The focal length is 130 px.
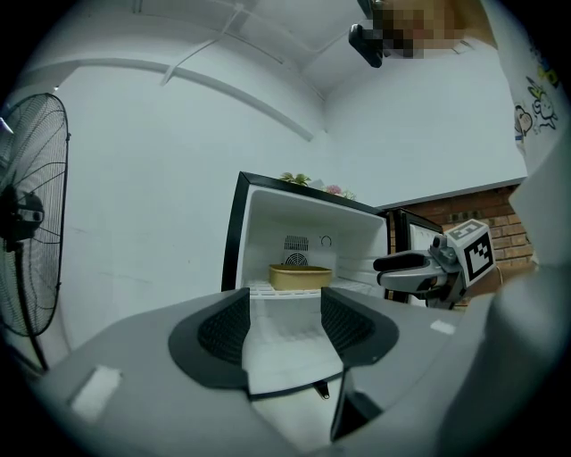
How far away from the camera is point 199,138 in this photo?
569 millimetres

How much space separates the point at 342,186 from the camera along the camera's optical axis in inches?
38.85

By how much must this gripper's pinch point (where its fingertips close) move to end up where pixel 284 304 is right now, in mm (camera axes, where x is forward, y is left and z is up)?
(299, 18, -208)

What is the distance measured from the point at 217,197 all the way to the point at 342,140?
112.7 centimetres

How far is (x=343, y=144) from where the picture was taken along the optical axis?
1025 millimetres

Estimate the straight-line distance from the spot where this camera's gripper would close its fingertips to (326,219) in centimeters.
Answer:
28.5

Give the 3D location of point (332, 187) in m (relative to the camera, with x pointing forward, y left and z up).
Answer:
(0.432, -0.152, 0.130)

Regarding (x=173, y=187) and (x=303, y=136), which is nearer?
(x=173, y=187)

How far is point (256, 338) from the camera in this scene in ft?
1.141

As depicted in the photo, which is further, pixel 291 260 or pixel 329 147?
pixel 329 147

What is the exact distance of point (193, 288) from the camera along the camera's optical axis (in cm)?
49.5

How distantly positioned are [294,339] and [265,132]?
3.770 ft

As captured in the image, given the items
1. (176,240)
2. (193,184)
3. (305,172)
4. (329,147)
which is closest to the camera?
(176,240)

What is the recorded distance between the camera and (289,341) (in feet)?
1.173

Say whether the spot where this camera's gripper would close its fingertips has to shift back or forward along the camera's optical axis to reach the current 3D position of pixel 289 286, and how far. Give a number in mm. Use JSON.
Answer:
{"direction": "forward", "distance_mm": 183}

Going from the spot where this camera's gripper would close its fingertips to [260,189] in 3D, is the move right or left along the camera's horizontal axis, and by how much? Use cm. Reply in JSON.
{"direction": "left", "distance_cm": 5.4}

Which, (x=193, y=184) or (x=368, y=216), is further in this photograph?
(x=193, y=184)

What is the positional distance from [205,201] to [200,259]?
10.77 inches

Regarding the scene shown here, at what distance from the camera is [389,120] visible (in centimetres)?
69.4

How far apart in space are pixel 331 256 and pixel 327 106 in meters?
1.742

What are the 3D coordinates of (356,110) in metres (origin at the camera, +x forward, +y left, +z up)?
(0.933, -0.642, 1.077)

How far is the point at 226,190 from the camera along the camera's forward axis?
64.6 centimetres

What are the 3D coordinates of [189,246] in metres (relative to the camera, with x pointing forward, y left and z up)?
(0.520, 0.434, -0.092)

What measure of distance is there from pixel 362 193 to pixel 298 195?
0.800 meters

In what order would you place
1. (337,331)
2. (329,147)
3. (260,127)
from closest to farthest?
(337,331) < (260,127) < (329,147)

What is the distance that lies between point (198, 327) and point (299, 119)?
1.366m

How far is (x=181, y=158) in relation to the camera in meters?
0.517
